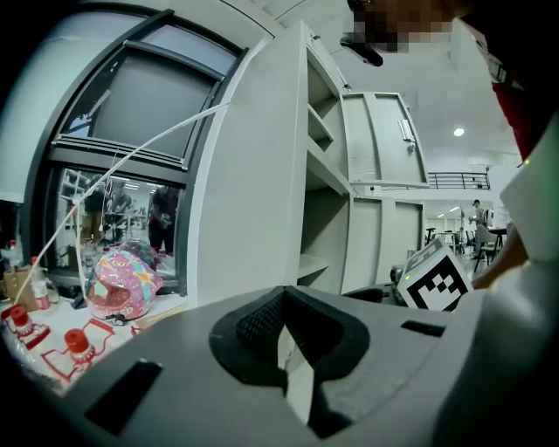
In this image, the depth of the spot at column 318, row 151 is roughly 21.1 centimeters.
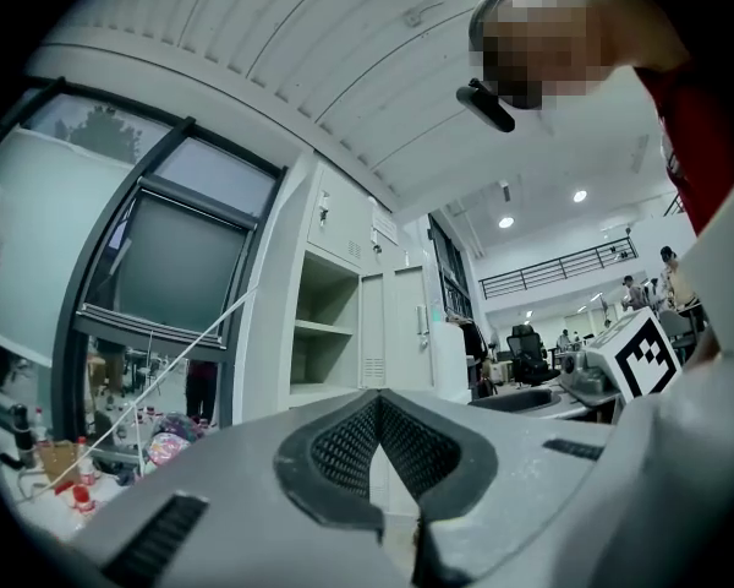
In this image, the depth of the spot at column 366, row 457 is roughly 8.0 centimeters.
